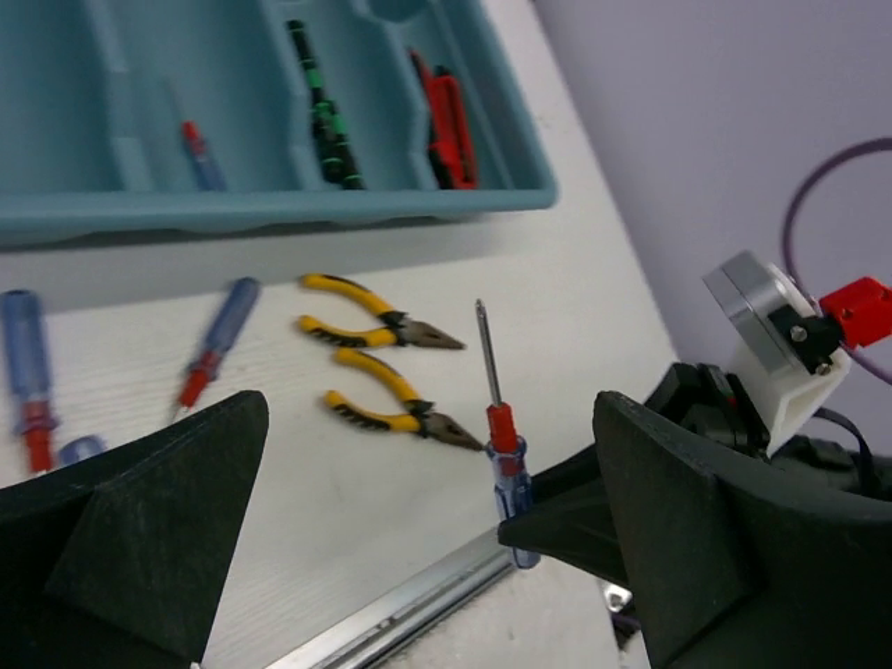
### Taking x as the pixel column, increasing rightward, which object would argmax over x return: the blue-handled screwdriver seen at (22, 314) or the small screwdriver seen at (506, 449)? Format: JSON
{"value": "the small screwdriver"}

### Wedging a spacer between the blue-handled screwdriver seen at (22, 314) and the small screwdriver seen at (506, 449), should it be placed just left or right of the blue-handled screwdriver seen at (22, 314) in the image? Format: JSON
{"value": "right"}

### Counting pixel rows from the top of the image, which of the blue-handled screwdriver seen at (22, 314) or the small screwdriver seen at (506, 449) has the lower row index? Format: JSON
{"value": "the blue-handled screwdriver"}

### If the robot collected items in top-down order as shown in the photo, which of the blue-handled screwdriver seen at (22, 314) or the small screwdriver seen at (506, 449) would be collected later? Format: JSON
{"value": "the small screwdriver"}

